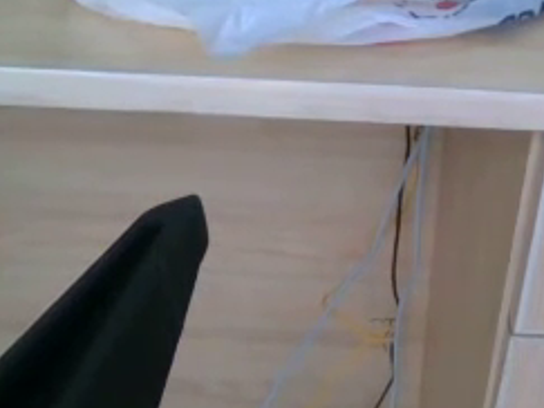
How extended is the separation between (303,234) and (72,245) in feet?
1.016

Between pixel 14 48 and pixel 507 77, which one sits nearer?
pixel 507 77

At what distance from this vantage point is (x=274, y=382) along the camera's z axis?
1.140m

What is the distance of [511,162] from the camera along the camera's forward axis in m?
0.390

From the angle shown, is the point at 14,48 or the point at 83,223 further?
the point at 83,223

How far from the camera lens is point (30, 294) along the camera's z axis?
3.662 feet

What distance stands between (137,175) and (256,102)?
25.50 inches

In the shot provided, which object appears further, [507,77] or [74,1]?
[74,1]

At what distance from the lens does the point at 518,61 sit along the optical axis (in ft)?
1.132

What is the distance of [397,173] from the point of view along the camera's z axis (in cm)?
88.5

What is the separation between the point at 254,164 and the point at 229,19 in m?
0.623

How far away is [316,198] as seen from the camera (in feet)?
3.056

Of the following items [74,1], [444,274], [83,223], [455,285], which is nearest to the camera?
[74,1]

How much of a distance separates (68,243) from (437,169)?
19.96 inches

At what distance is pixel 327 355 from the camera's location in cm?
107.1

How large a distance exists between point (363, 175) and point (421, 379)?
1.012 ft

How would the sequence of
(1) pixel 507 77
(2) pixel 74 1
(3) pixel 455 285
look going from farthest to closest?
(3) pixel 455 285
(2) pixel 74 1
(1) pixel 507 77

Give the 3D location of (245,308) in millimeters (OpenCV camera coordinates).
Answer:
(-34, 150, 1058)

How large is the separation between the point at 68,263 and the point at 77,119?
22.7 cm

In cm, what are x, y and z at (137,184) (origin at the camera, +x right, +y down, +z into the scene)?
(-16.0, -2.0, 97.1)

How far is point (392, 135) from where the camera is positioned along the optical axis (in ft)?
2.820

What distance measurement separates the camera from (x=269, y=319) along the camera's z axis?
3.478 feet

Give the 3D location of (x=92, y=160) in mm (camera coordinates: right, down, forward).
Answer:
(-209, -50, 961)
